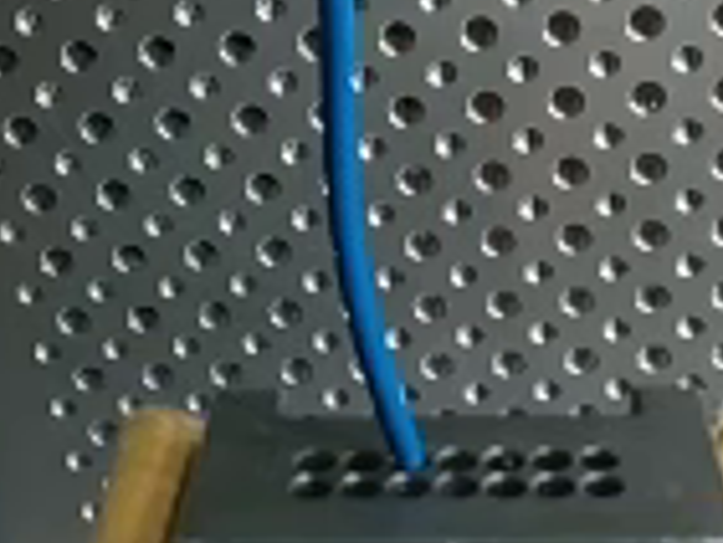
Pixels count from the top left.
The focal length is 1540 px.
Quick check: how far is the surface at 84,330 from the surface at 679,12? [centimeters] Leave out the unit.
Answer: 18.7
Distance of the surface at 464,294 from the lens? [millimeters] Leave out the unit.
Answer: 414
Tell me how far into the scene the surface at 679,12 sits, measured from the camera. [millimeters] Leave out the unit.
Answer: 363
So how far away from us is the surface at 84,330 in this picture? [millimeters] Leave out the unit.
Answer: 436
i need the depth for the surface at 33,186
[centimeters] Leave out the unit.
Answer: 41.3
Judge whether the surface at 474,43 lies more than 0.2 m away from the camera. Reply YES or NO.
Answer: YES
